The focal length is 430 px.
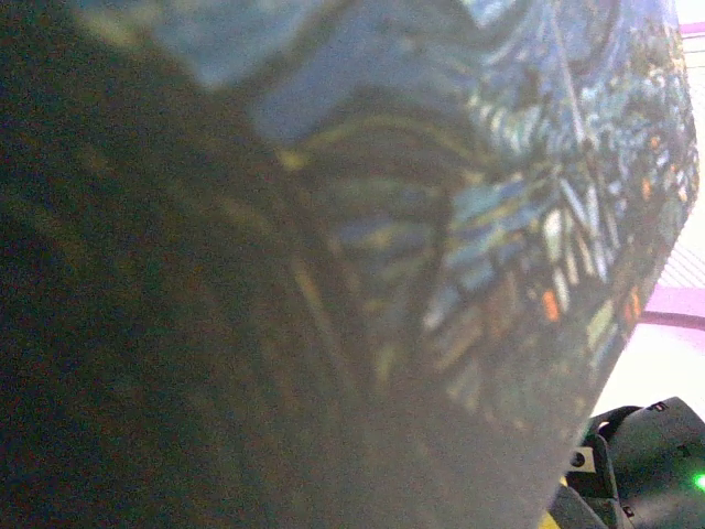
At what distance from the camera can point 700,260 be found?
0.534 metres

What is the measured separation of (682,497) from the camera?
0.199 m

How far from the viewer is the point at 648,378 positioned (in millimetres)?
535
